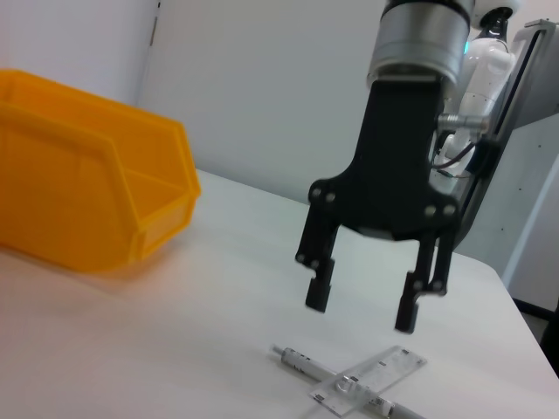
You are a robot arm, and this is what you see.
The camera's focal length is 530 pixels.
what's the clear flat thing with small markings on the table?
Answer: looks like a transparent ruler
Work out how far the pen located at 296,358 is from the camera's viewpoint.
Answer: 39.2 centimeters
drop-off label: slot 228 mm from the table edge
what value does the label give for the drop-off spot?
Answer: the label says 228 mm.
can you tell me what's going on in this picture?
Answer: a black two-fingered robot gripper hangs over a white table with a clear ruler-like strip lying across a pen-like stick, and a yellow-orange bin sits off to the left.
